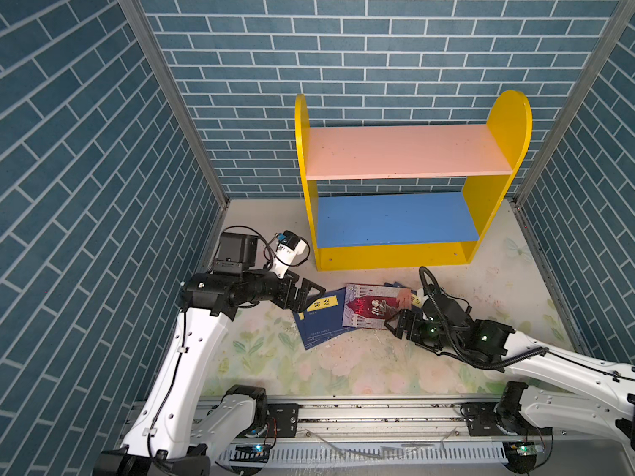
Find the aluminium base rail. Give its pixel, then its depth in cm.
(326, 426), 74.5 cm
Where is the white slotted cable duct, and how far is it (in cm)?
(301, 450), 71.6 cm
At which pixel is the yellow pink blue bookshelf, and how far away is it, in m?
(355, 230), 0.939 m
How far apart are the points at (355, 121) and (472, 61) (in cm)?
38.1
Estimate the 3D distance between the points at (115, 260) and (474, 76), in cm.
105.9
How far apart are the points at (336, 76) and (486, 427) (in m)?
1.003
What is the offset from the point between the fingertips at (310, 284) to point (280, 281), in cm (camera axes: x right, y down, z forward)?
-4.6, -2.1, -9.1
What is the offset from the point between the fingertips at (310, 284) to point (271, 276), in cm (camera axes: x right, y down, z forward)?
-6.1, -3.3, -9.8
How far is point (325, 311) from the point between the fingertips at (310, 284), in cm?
24.1
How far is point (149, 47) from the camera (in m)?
0.827
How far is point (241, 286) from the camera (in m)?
0.515
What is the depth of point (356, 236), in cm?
92.5
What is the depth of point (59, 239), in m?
0.591
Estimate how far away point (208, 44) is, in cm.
84.9
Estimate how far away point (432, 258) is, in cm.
105.3
